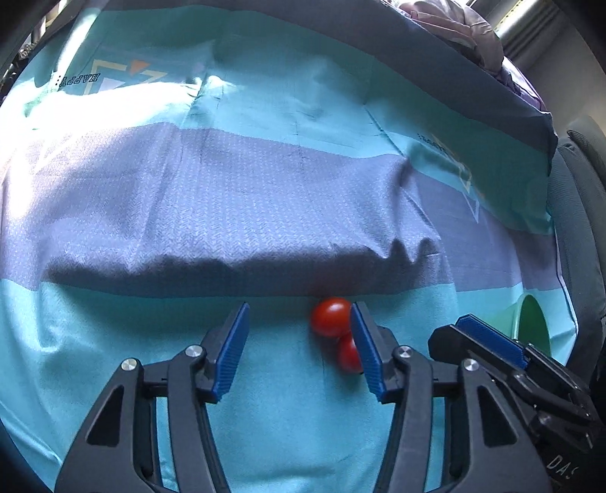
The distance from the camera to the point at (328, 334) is 5.3 in.
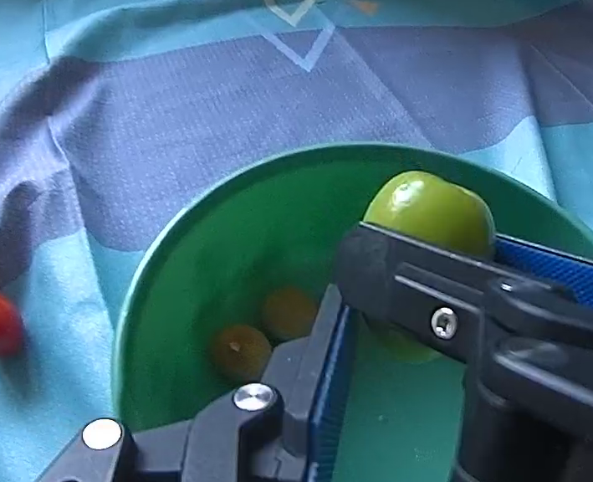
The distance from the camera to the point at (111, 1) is 15.6 in.
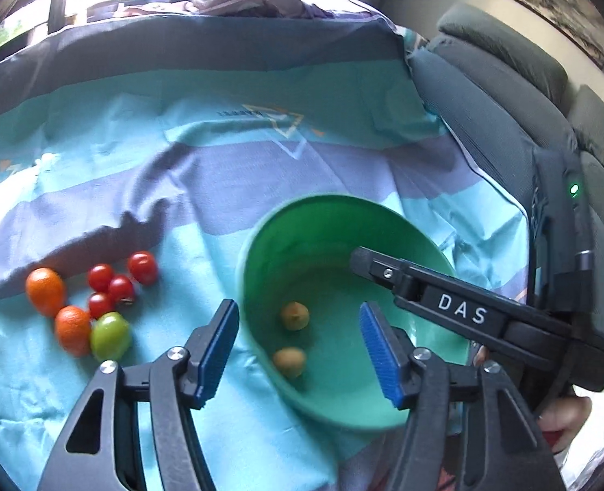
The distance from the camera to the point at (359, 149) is 19.6 in.
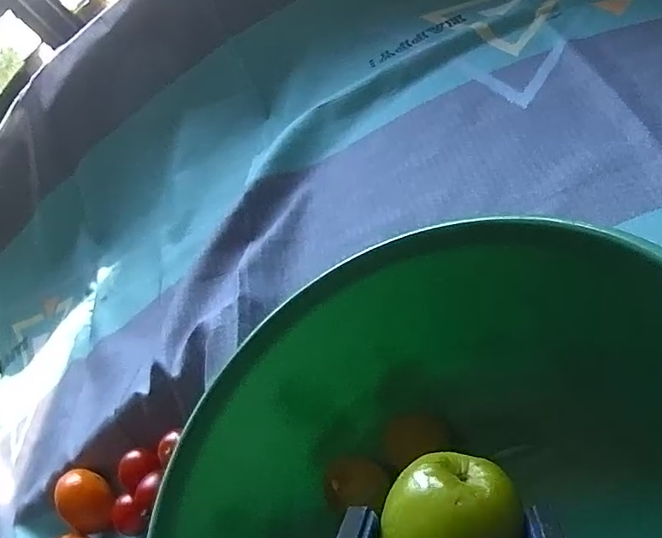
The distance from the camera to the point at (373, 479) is 7.5 in.
